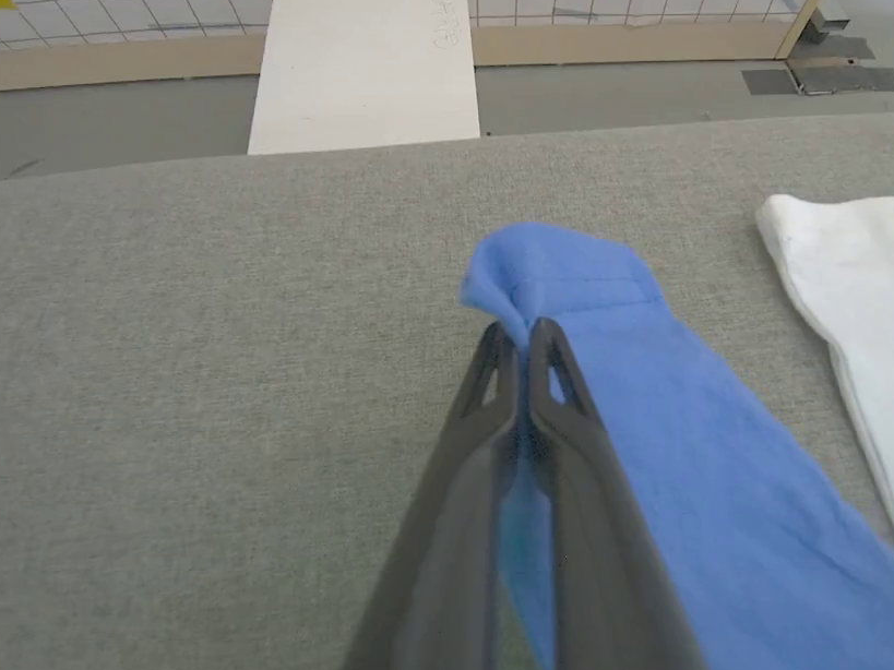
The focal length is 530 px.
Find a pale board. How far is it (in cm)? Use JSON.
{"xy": [365, 61], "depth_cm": 56.4}
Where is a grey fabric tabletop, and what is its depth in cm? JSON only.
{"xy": [83, 382], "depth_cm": 17.7}
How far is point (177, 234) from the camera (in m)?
0.21
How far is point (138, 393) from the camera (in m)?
0.18
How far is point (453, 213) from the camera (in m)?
0.22
